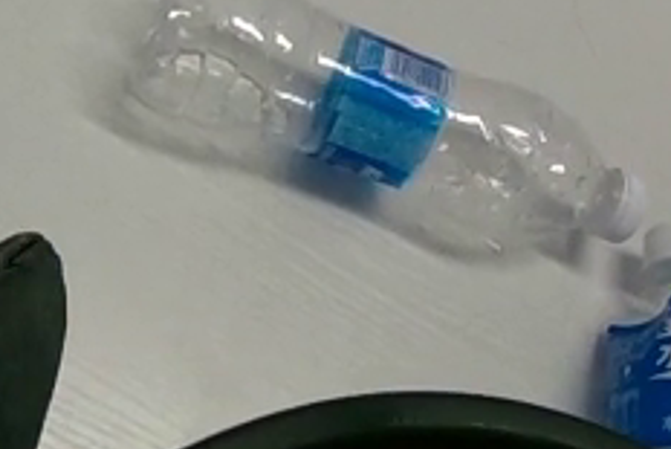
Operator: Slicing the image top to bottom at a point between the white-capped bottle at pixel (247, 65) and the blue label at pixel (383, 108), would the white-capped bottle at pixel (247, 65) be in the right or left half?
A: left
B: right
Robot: A: left
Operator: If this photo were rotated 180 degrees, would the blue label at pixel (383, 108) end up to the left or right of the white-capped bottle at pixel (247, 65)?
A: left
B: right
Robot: A: left
